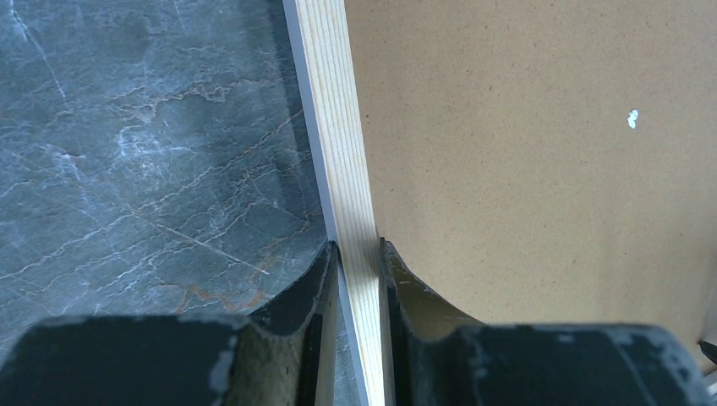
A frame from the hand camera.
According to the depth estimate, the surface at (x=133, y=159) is 12.3 centimeters from the camera.
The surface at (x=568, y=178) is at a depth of 18.5 centimeters.
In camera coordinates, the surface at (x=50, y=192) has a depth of 11.8 centimeters.
